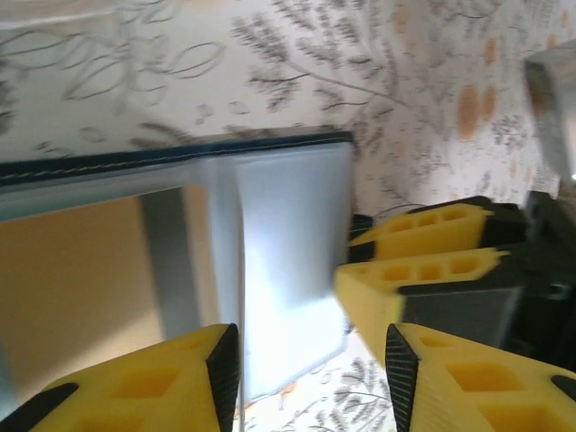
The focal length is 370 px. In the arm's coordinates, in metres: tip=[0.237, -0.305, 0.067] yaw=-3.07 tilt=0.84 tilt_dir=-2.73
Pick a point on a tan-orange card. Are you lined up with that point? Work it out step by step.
Tan-orange card: pixel (75, 280)
Spot straight below the gripper: (218, 292)
Gap right in the picture ≈ -0.040 m
Gap up in the picture ≈ 0.017 m
Picture right, in the arm's axes = (cos(yaw), sin(yaw)) = (cos(-3.07), sin(-3.07)) = (-0.997, -0.072)
Picture up, in the arm's axes = (-sin(yaw), cos(yaw)) = (0.072, -0.997)
Move = gap right × picture right + gap up × picture up = -0.040 × (-0.997, -0.072) + 0.017 × (0.072, -0.997) = (0.041, -0.014) m
Goal = tip + move = (0.237, -0.305) + (0.041, -0.014) = (0.278, -0.319) m
Length of the move = √(0.041² + (-0.014)²) = 0.043 m
Lined up (within 0.02 m)? 0.043 ≥ 0.02, so no
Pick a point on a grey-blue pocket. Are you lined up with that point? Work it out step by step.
Grey-blue pocket: pixel (288, 263)
Spot straight below the gripper: (218, 292)
Gap right in the picture ≈ 0.030 m
Gap up in the picture ≈ 0.002 m
Picture right, in the arm's axes = (cos(yaw), sin(yaw)) = (cos(-3.07), sin(-3.07)) = (-0.997, -0.072)
Picture up, in the arm's axes = (-sin(yaw), cos(yaw)) = (0.072, -0.997)
Move = gap right × picture right + gap up × picture up = 0.030 × (-0.997, -0.072) + 0.002 × (0.072, -0.997) = (-0.030, -0.004) m
Goal = tip + move = (0.237, -0.305) + (-0.030, -0.004) = (0.207, -0.309) m
Length of the move = √((-0.030)² + (-0.004)²) = 0.030 m
Lined up (within 0.02 m)? 0.030 ≥ 0.02, so no
